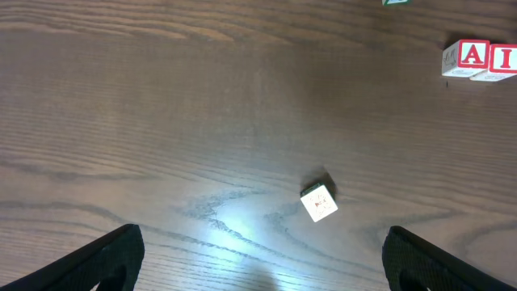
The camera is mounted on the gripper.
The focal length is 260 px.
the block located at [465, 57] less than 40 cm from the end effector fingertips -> yes
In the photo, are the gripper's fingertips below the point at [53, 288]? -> no
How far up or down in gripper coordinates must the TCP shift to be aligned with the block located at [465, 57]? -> up by 3.6 cm
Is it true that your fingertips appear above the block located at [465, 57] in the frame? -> no
